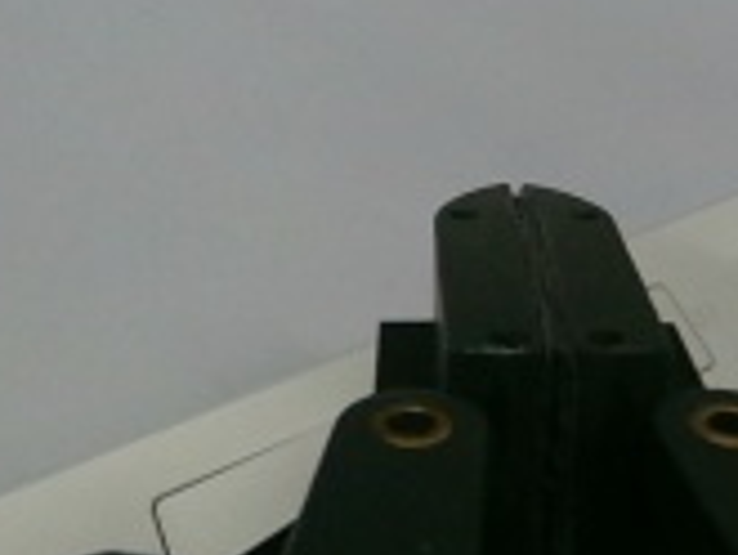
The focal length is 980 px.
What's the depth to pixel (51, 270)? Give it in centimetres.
Roughly 16.6 centimetres.
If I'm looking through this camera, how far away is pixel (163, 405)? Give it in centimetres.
Roughly 15.4 centimetres.
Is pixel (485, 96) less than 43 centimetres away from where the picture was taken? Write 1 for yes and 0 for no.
1
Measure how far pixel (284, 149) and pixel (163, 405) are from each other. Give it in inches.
Roughly 2.0 inches.
